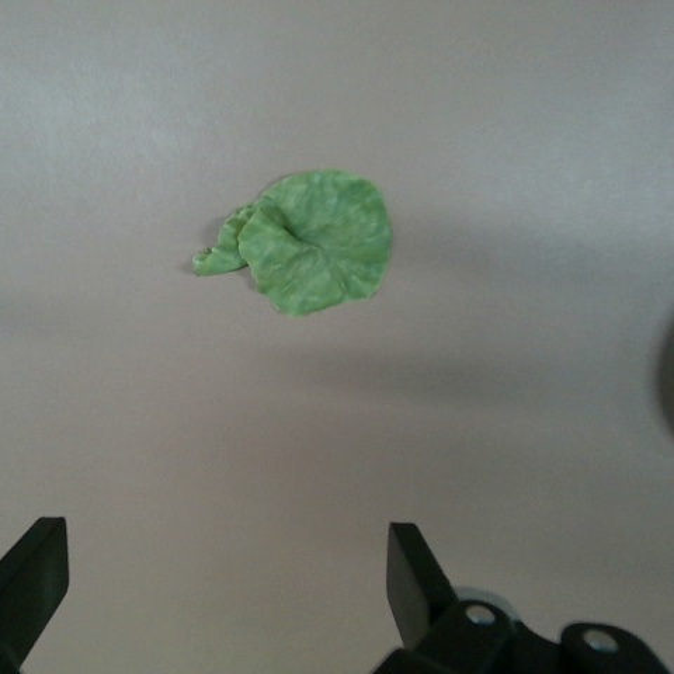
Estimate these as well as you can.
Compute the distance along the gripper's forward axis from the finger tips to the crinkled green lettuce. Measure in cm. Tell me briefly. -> Still 25.2 centimetres.
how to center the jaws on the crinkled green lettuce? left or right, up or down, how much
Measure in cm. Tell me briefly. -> Shift 4.7 centimetres right and 11.8 centimetres up.
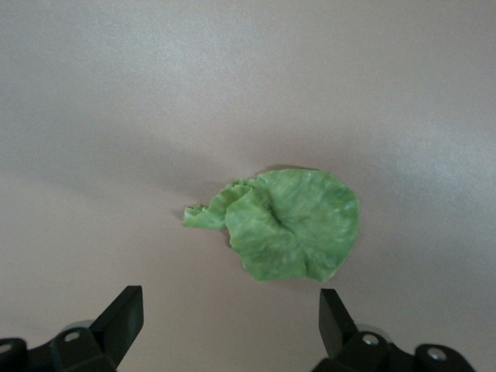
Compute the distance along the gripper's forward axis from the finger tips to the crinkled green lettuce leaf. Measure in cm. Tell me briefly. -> Still 9.3 centimetres.
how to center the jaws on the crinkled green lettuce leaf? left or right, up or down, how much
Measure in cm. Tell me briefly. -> Shift 4.4 centimetres right and 2.8 centimetres up.
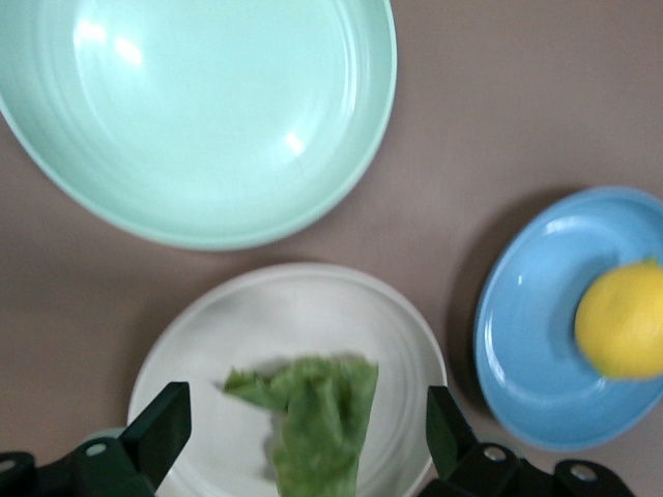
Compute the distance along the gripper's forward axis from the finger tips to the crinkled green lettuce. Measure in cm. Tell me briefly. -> Still 8.1 centimetres.
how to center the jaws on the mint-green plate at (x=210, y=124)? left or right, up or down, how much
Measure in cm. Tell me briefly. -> Shift 5.8 centimetres left and 12.7 centimetres up.
